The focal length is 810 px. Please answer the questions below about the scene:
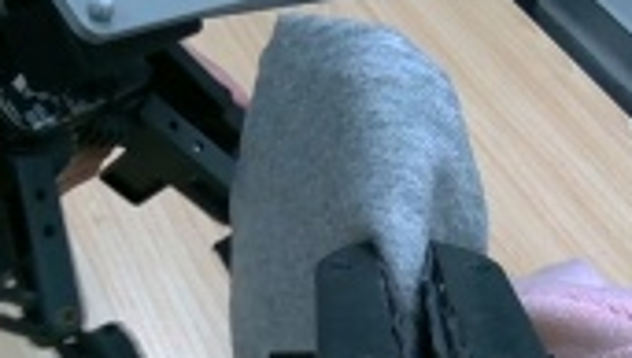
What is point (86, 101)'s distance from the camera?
0.23 metres

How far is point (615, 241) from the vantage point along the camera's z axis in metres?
0.52

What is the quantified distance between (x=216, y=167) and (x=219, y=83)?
0.03 metres

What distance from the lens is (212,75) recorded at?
262mm

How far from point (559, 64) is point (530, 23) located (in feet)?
0.18

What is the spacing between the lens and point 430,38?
25.51 inches

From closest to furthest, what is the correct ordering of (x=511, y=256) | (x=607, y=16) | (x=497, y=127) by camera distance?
(x=511, y=256)
(x=497, y=127)
(x=607, y=16)

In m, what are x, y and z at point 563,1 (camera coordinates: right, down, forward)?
(0.558, -0.395, 1.835)

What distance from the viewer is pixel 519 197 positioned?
53.1 centimetres

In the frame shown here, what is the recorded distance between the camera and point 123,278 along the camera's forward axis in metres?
0.43

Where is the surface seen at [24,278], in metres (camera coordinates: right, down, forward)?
(-0.077, 0.027, 0.212)

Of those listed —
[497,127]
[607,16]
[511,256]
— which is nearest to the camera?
[511,256]

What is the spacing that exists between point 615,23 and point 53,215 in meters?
1.72

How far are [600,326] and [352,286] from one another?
0.514 feet

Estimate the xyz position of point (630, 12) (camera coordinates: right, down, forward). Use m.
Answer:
(0.663, -0.348, 1.713)

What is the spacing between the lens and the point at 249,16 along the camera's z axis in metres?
0.63

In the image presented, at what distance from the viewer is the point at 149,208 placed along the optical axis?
47.3cm

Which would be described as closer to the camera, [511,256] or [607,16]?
[511,256]

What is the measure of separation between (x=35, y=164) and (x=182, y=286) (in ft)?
0.75

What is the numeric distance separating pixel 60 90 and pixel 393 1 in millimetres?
489

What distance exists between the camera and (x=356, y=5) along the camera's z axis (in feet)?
2.17

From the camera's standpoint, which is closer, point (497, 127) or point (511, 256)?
point (511, 256)

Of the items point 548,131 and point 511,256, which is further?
point 548,131
